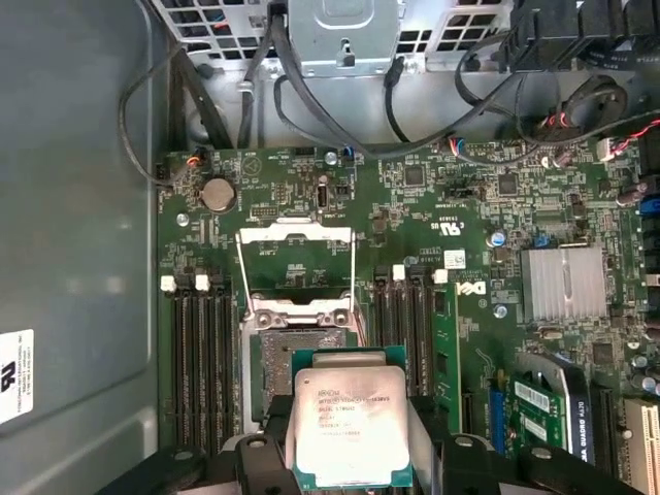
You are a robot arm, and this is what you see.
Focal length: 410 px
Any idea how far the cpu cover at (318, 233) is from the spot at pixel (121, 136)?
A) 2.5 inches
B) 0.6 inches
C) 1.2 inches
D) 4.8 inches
D)
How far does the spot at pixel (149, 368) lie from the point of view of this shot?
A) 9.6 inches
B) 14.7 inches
A)
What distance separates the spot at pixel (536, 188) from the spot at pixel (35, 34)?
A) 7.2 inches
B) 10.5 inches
B)
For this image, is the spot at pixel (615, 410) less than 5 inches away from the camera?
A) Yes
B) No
B)
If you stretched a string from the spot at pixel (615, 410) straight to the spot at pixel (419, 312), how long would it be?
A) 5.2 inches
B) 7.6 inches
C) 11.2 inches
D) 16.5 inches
A)
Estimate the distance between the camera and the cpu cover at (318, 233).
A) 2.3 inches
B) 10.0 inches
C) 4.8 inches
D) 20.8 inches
B)
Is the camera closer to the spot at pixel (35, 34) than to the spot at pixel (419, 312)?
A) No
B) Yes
B)
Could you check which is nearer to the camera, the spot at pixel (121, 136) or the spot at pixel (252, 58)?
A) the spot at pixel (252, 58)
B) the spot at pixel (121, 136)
B)
